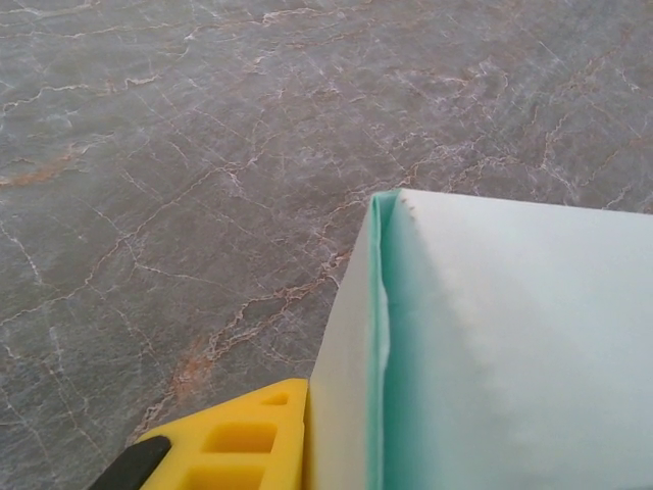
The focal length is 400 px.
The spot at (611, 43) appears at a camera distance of 32.0 centimeters.
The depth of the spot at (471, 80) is 25.0 centimeters.
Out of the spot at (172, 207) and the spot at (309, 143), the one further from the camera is the spot at (309, 143).
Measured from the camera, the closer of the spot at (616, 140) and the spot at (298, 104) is the spot at (298, 104).
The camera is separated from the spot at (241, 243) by 15.8 centimeters.
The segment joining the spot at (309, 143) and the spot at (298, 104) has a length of 2.7 centimeters.
